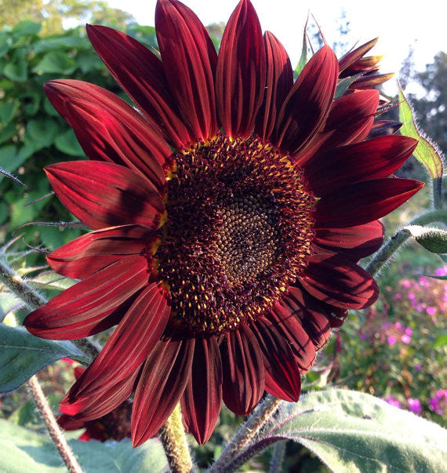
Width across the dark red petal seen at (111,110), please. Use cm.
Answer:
2.5 cm
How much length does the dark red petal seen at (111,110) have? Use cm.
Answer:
5.5 cm
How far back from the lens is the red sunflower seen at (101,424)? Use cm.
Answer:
53.2 cm
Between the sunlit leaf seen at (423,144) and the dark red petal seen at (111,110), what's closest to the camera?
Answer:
The dark red petal
